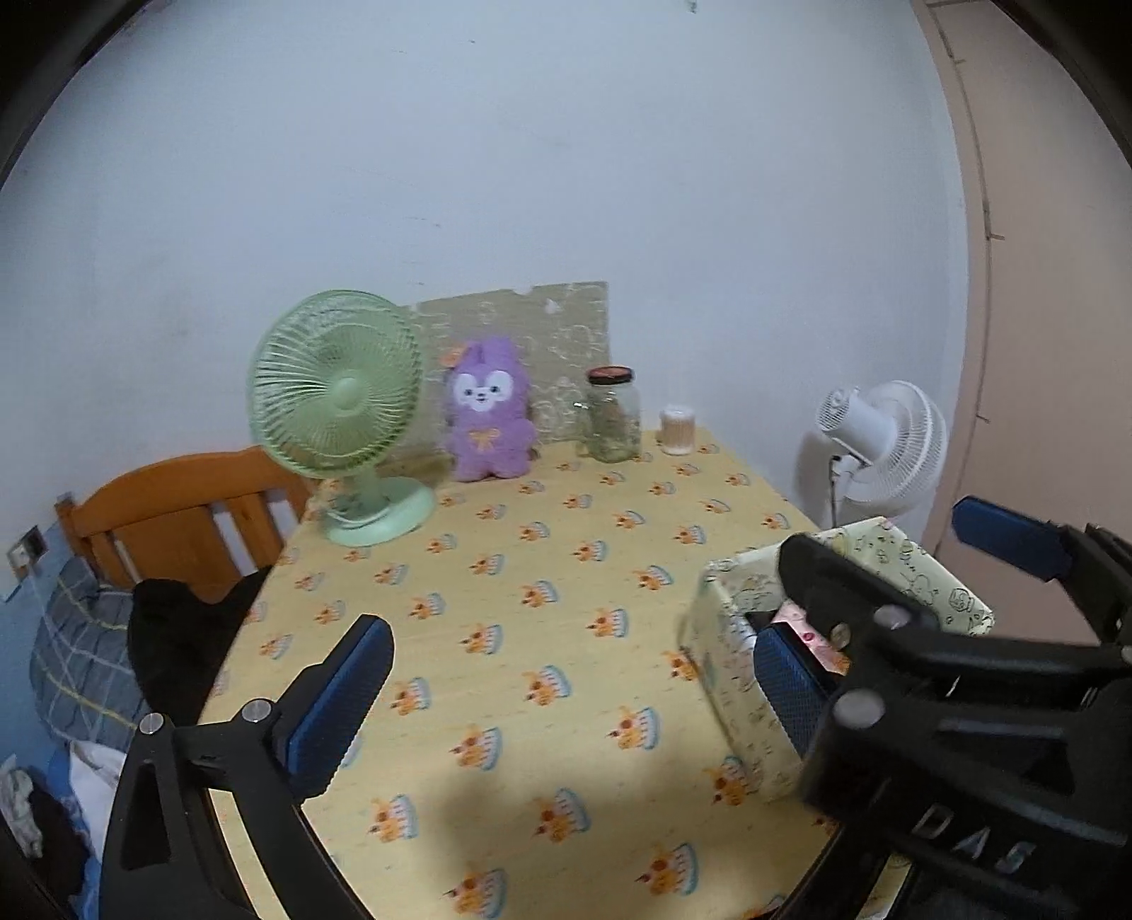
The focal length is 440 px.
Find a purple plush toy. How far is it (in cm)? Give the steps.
Pixel: (493, 432)
Opposite edges: (453, 411), (526, 405)
Apparent span = √((526 - 453)² + (411 - 405)²) = 73 px
Physical span ≈ 11.2 cm
Depth = focal length · physical span / apparent span = 440 · 11.2 / 73 = 67.5 cm
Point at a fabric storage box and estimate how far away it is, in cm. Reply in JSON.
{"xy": [717, 637], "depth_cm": 26.8}
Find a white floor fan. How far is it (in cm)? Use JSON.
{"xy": [890, 429], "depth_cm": 66.5}
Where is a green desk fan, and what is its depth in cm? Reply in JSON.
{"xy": [336, 371], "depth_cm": 39.8}
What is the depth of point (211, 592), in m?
0.72
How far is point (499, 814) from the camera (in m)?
0.23
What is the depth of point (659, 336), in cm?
72.0
